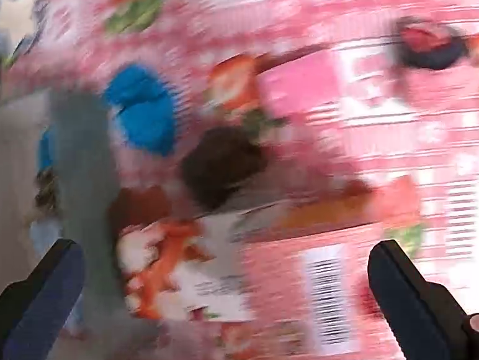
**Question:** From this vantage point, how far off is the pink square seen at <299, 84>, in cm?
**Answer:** 32.2 cm.

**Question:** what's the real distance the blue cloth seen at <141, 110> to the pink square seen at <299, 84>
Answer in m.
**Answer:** approx 0.143 m

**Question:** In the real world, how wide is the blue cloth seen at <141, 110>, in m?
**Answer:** Something like 0.092 m.

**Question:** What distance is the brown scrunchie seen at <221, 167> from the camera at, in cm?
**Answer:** Around 30.1 cm.

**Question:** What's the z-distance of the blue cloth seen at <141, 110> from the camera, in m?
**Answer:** The blue cloth seen at <141, 110> sits about 0.341 m away.

